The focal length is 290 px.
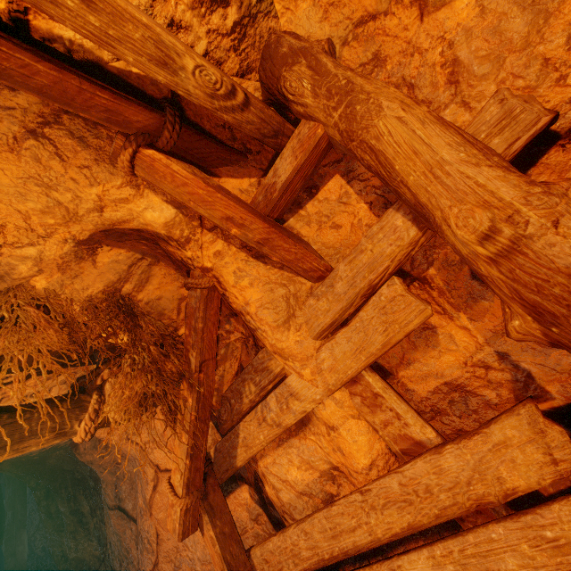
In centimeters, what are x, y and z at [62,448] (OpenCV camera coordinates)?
(-320, 234, 410)

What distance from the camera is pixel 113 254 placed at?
80.7 inches

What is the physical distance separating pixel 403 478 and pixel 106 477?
471cm

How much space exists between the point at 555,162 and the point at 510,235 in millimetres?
623

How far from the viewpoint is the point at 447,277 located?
1.49m

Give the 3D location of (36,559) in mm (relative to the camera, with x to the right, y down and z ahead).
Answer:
(-6039, 6644, 6914)

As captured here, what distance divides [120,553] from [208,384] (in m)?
4.29

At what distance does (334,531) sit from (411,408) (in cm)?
84

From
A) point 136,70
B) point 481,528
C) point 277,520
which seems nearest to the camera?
point 481,528

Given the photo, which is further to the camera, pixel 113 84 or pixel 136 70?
pixel 136 70

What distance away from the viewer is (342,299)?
1.61 m

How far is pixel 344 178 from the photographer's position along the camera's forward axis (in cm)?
183

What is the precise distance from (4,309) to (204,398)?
1319 mm

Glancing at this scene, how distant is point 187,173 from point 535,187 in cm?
148

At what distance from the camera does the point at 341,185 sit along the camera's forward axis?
184cm

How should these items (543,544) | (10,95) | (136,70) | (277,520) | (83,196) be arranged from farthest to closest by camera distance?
(277,520), (83,196), (136,70), (10,95), (543,544)

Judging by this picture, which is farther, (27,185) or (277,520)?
(277,520)

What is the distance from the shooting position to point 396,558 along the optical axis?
1.39 meters

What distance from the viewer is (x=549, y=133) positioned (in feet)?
3.89

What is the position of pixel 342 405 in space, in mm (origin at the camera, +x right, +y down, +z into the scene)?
(328, 694, 1651)

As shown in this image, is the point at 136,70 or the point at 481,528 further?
the point at 136,70

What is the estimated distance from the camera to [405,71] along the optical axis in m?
1.56

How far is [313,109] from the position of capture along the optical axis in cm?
150
